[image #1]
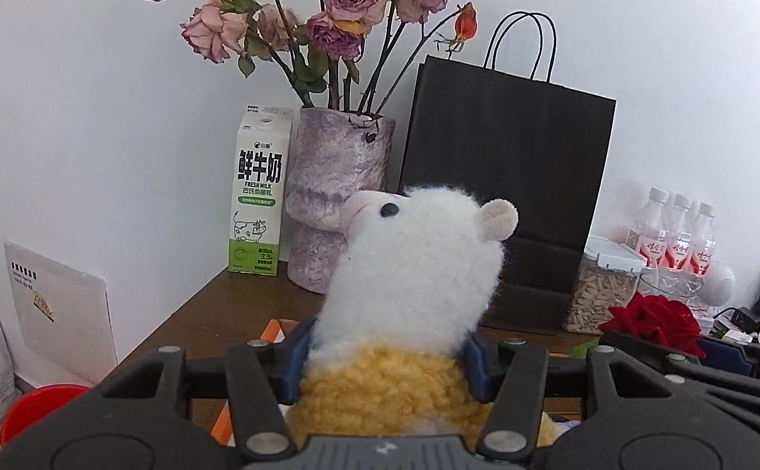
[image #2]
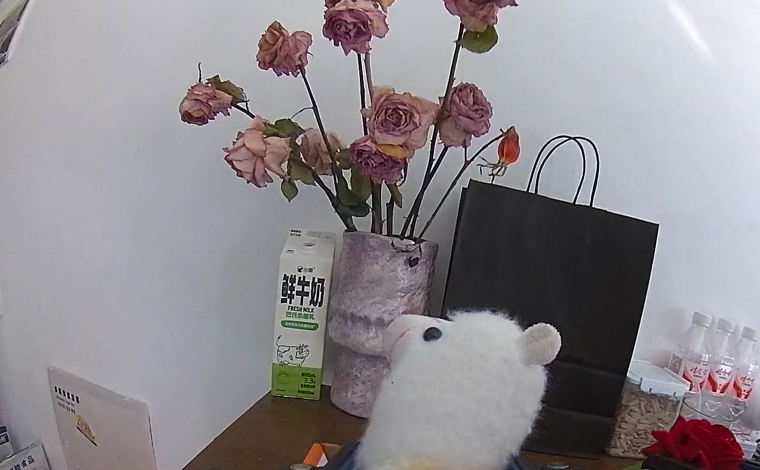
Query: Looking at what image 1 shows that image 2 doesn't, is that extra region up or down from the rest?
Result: down
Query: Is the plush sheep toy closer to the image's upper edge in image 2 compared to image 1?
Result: no
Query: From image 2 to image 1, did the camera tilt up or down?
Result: down
